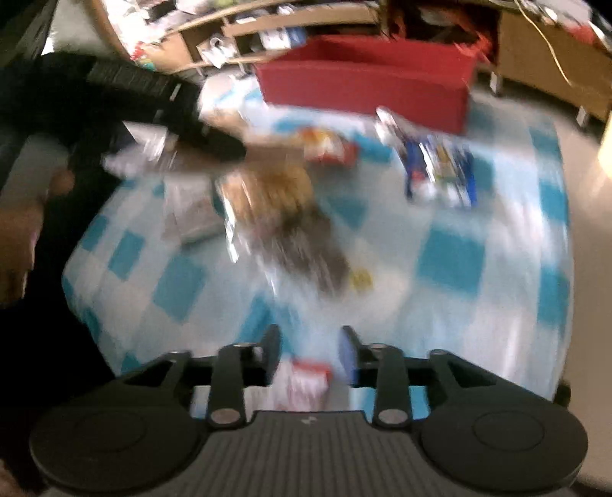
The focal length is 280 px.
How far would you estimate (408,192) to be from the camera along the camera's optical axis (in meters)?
0.259

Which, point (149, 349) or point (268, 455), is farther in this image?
point (149, 349)

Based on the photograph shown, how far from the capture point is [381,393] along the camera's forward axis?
66mm

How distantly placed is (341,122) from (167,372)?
13.76 inches

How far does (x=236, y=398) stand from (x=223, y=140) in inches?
5.10

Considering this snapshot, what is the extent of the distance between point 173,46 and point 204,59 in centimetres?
29.2

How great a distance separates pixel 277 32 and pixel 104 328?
125.9cm

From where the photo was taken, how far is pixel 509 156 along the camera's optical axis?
26.0cm

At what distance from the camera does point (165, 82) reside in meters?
0.099

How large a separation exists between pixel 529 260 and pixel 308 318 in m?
0.206

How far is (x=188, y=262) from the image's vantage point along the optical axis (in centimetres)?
27.4

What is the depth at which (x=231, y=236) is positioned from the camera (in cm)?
27.5

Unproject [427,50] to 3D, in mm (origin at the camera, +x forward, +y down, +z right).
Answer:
(314, -330, 181)

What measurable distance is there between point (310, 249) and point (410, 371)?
174 mm

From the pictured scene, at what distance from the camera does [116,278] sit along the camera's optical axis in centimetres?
29.1

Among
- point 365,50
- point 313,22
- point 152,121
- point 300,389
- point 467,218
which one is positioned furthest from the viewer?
point 313,22

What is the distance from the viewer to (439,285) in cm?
21.3

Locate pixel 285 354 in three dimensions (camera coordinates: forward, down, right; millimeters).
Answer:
(214, 68, -18)

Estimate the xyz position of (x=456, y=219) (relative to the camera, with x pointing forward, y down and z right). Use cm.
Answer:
(23.6, -4.4, 13.6)

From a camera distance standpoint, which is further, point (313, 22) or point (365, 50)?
point (313, 22)

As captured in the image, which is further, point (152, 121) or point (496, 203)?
point (496, 203)

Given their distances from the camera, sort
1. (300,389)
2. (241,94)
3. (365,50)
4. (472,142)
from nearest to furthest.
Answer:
(300,389) → (472,142) → (365,50) → (241,94)

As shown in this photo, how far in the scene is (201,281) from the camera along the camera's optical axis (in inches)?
10.24
